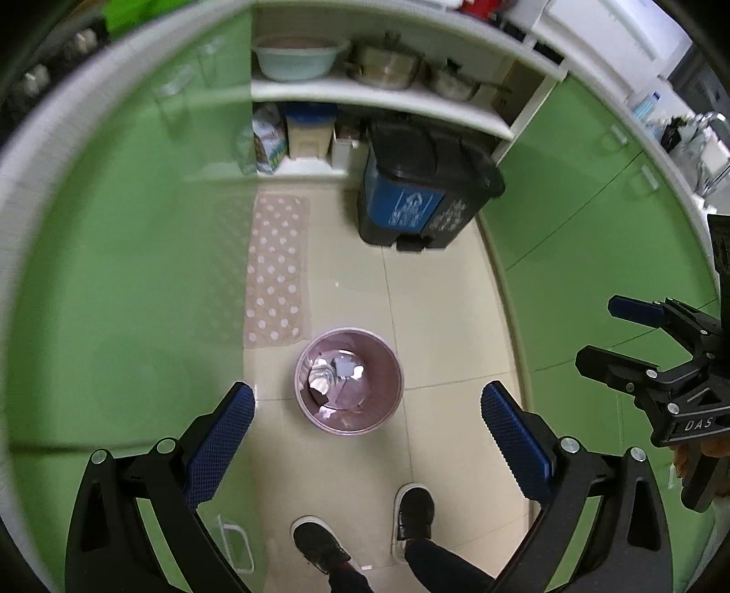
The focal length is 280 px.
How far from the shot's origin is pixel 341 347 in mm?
644

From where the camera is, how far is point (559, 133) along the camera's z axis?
59.1 centimetres

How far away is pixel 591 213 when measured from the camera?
54.9 centimetres

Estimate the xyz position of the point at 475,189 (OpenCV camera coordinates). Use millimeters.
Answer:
(297, -332, 686)

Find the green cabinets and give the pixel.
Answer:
(127,254)

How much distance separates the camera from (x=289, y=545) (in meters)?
0.574

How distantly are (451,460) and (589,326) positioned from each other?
1.894 feet

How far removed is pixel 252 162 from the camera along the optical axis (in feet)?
2.502

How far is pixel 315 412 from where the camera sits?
1.846ft

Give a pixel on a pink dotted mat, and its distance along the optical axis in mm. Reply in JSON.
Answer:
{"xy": [275, 270], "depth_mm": 860}

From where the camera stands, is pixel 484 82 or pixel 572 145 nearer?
pixel 572 145

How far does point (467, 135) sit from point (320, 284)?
0.720 metres

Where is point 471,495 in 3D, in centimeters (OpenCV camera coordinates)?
(34.1, 60.9, 73.0)

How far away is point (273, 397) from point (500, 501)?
0.846m

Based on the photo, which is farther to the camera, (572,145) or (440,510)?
(440,510)

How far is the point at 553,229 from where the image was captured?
0.712m

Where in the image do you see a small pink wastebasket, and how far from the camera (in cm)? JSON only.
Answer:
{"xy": [349, 421], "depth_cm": 56.5}

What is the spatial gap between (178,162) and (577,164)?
91.6cm

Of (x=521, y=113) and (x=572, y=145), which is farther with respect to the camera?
(x=521, y=113)

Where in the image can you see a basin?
(296, 57)

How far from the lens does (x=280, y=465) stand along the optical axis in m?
0.663
